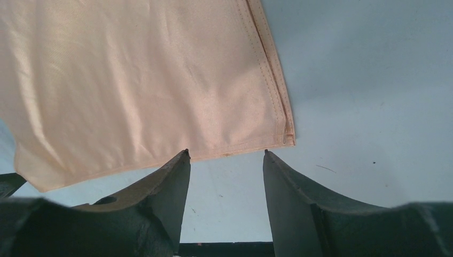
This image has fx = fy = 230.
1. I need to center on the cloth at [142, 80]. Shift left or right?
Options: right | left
left
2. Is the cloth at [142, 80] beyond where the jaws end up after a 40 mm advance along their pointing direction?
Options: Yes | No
Yes
